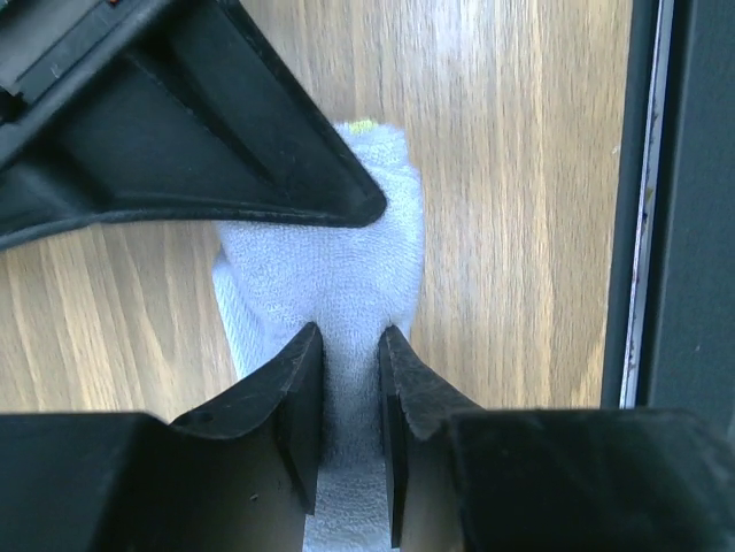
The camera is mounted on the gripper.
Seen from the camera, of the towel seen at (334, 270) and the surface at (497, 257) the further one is the surface at (497, 257).
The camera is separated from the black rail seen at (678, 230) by 7 inches.
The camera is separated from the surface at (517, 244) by 7 inches.
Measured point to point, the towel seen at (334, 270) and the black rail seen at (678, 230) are 6 inches apart.
